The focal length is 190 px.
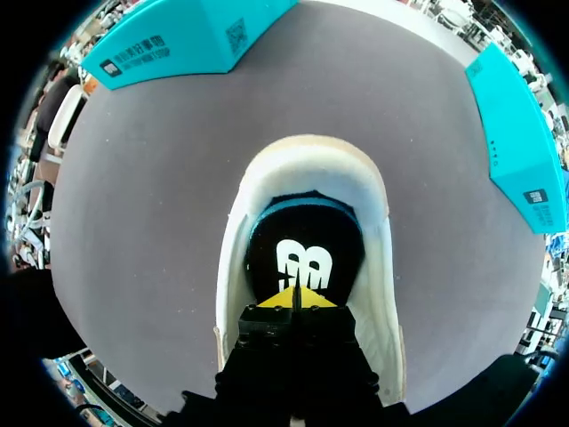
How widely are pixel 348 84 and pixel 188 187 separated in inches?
8.36

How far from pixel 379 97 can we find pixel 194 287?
0.294m

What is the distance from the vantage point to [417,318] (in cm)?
16.0

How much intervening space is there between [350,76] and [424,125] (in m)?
0.110

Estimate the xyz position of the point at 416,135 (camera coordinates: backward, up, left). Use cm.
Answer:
(-17.1, 9.7, -13.9)

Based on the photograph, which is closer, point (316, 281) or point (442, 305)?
point (316, 281)

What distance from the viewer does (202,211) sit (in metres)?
0.163

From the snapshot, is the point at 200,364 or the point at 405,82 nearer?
the point at 200,364

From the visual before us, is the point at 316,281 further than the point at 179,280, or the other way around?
the point at 179,280

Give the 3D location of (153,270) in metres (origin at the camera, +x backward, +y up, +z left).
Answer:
(-0.158, -0.059, 0.163)

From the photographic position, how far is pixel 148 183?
0.164 meters

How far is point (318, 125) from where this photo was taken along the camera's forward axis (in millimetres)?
169

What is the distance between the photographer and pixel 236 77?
17.2 centimetres

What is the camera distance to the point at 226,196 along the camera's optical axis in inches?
6.46

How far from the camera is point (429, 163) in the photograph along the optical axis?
0.170m

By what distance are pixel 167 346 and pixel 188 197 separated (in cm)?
19.3

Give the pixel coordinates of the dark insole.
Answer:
[302, 240]

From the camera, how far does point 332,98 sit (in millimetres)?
172
